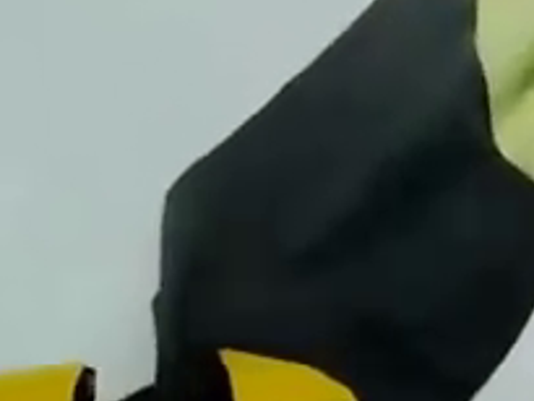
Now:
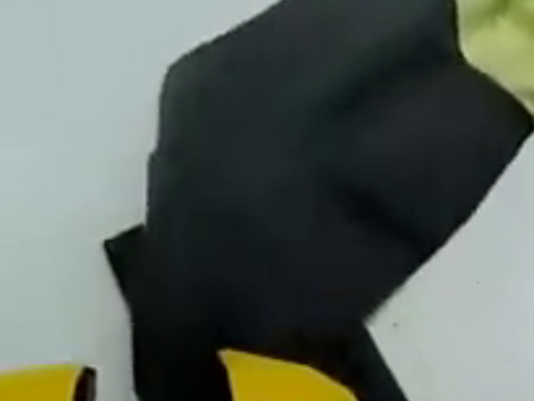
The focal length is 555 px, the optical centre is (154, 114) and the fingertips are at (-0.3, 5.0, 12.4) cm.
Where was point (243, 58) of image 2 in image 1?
[253, 165]
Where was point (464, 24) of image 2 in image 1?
[496, 107]
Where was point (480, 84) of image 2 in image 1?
[517, 185]
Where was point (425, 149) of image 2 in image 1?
[462, 273]
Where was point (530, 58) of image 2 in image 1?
out of view
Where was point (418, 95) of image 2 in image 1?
[450, 203]
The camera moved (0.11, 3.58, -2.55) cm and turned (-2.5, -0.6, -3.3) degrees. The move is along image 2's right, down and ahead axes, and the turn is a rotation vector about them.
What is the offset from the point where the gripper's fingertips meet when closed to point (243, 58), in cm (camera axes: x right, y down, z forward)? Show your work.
Same point in image 1: (253, 165)
Lens distortion: small
Corrected for the turn = (253, 165) rotated by (2.5, 0.6, 3.3) degrees = (256, 147)
Parallax in y = 147 - 58 = 89 px
Pixels from centre = 147 - 114 = 33 px
Depth = (focal length × move down - pixels from centre × move ahead) / parallax = (555 × 3.58 - 33 × (-2.55)) / 89 = (1986.9 - (-84.15)) / 89 = 2071.05 / 89 = 23.3 cm
Right of the camera = (x - centre x) × depth / focal length = (243 - 154) × 23.3 / 555 = 3.7 cm
Down from the camera = (y - centre y) × depth / focal length = (58 - 114) × 23.3 / 555 = -2.4 cm
From the fingertips = (right, down, depth) - fingertips = (3.7, -2.4, 23.3) - (-0.3, 5.0, 12.4) = (4.0, -7.4, 10.9) cm
Between the fingers? no
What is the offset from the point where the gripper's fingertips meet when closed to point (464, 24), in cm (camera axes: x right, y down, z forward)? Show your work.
Same point in image 1: (496, 107)
Lens distortion: too large to triangulate
Depth by eye ≈ 21.1 cm
Right of the camera ≈ 13.4 cm
Down from the camera ≈ -3.9 cm
From the fingertips = (right, down, depth) - fingertips = (13.4, -3.9, 21.1) - (-0.3, 5.0, 12.4) = (13.7, -8.9, 8.7) cm
Between the fingers? no
